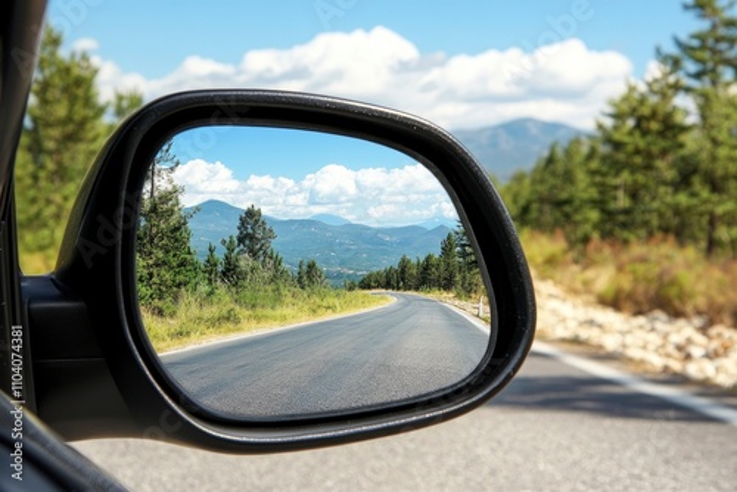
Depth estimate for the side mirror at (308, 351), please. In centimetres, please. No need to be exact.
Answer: 75 centimetres
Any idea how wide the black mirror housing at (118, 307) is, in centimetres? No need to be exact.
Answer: 23 centimetres
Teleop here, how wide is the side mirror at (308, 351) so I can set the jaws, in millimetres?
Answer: 234 millimetres
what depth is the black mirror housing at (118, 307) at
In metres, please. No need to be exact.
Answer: 0.69 metres
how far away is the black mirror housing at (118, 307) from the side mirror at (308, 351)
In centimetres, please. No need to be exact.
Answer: 11 centimetres
